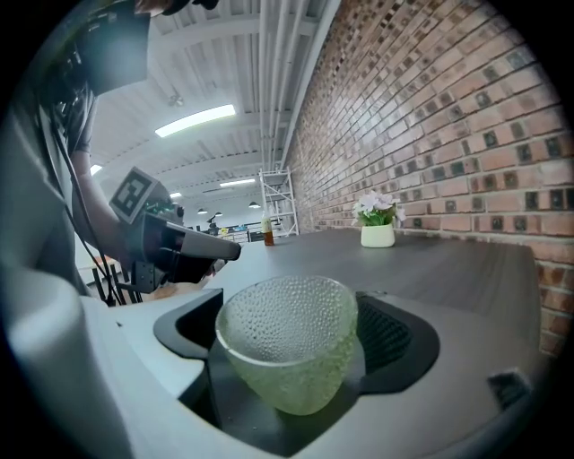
pixel 254,182 or pixel 348,113 farther away ... pixel 254,182
far object pixel 376,171 vs pixel 340,218 ... pixel 340,218
range to pixel 204,159 ... 3257 millimeters
d(pixel 348,113, pixel 254,182) ... 4136 millimeters
estimated depth of pixel 309,255 ... 497 millimeters
